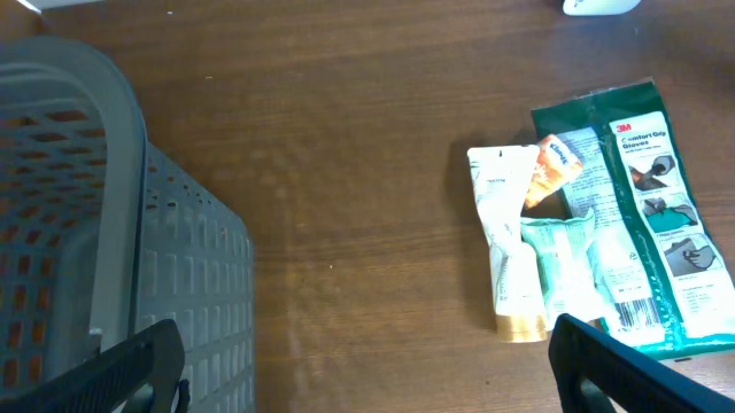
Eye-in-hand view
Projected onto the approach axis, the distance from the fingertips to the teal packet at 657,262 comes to 25.4cm.
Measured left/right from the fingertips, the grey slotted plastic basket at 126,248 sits 10.8cm left.
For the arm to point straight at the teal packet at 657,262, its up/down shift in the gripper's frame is 15.1cm down.
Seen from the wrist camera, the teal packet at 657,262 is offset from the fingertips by 30.4cm right.
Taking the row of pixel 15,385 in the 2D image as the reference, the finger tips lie above it.
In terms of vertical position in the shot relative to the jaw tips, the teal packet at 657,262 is further up.
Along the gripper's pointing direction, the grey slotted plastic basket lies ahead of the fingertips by 6.9cm.
